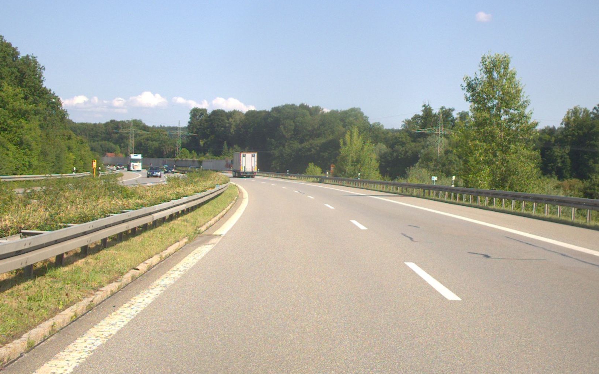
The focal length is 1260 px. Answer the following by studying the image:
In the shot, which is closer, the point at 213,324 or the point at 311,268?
the point at 213,324

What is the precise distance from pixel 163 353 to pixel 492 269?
951cm

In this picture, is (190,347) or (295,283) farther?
(295,283)

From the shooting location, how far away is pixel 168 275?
17.6 metres

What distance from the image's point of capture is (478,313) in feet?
43.3

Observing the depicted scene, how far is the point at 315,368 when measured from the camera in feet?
31.3

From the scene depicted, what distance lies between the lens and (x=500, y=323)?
40.5 ft

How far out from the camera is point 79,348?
34.6ft

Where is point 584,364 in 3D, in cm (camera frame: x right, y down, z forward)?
(223, 138, 984)

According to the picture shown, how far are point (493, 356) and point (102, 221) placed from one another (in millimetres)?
9094

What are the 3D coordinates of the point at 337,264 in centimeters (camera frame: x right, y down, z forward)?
(59, 119, 1962)

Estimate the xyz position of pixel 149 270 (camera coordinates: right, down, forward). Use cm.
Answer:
(-210, 116, 1769)

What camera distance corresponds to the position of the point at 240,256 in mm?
21452

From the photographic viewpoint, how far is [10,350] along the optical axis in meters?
9.86

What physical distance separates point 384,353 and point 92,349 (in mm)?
2418

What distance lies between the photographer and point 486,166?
76790 mm

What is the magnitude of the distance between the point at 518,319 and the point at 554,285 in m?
3.86

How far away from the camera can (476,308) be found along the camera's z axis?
13689 mm

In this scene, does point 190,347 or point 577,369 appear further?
point 190,347

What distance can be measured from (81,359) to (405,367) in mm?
2545

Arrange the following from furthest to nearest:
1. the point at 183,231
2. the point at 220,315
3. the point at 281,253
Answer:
the point at 183,231, the point at 281,253, the point at 220,315

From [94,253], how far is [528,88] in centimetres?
5382

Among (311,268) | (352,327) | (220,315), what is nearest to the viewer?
(352,327)
